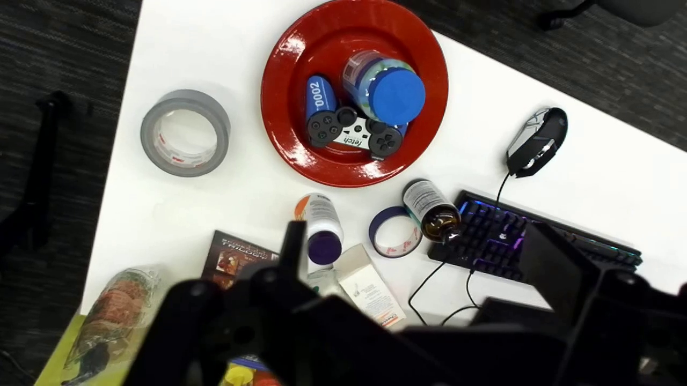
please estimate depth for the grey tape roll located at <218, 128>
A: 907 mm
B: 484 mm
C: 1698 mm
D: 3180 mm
B
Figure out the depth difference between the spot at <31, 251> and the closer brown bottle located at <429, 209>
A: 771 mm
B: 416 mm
A
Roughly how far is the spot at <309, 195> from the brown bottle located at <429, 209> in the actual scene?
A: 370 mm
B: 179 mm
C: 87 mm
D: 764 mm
B
